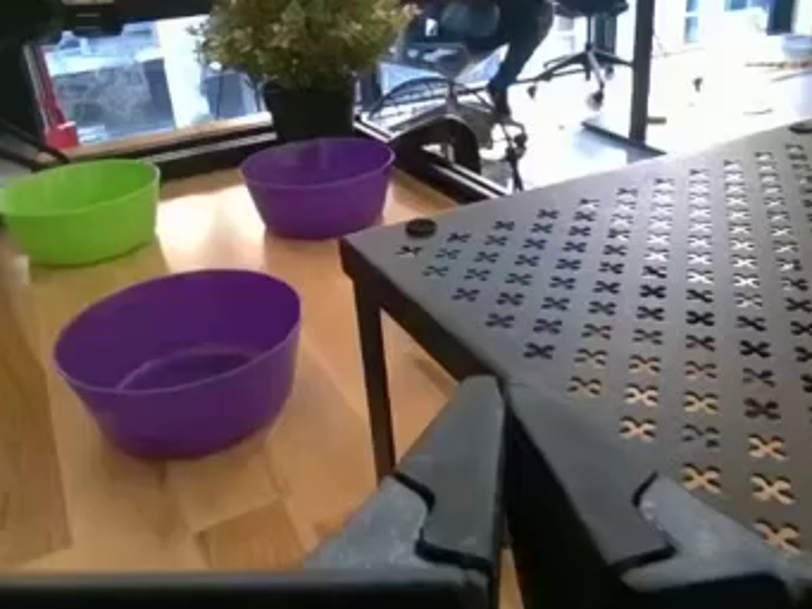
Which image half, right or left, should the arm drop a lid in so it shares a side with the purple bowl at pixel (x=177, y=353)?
left
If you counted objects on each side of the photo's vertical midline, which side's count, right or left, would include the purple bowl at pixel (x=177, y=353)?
left
